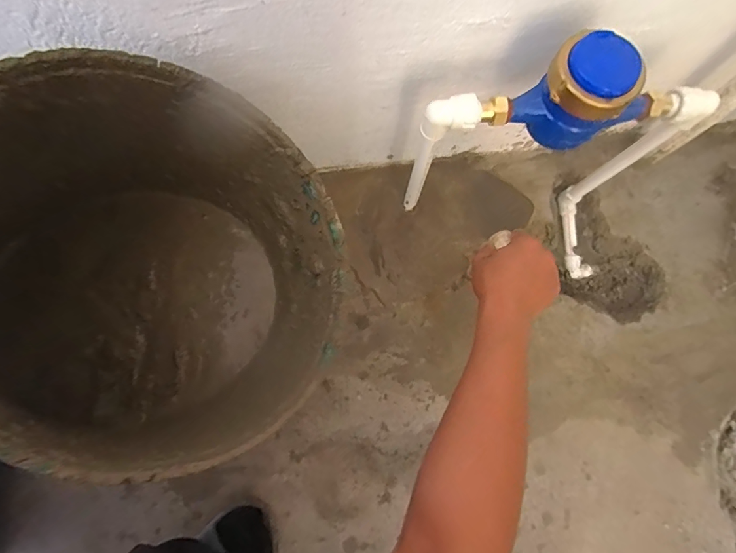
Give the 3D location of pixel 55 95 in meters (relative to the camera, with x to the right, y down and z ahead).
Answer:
(-0.224, -0.130, 0.283)

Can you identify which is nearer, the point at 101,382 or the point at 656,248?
the point at 101,382

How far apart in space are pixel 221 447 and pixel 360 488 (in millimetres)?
333

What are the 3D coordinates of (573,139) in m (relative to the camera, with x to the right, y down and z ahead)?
(0.214, -0.143, 0.411)

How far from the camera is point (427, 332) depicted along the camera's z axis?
0.601 m

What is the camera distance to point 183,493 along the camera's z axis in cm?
55.2

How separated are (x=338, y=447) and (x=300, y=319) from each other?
0.254 meters

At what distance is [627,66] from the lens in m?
0.346

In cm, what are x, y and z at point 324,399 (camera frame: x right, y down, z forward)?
(-6.4, 18.0, 57.7)

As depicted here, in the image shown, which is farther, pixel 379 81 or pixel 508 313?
pixel 379 81

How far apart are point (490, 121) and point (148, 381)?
460mm

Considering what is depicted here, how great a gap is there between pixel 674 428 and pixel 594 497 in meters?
0.158

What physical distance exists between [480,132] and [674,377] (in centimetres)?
46.8

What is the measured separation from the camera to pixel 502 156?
0.662 m

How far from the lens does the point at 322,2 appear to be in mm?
336

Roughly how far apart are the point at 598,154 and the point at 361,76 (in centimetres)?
47.8

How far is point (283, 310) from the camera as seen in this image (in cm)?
44.0

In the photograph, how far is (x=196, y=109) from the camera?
13.83 inches

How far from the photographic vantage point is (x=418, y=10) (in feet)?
1.189

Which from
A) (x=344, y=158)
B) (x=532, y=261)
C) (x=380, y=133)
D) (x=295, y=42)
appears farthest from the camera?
(x=344, y=158)

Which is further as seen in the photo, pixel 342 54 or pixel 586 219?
pixel 586 219

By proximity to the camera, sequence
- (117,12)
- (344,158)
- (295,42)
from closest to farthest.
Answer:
(117,12) < (295,42) < (344,158)

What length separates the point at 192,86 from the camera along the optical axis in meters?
0.328
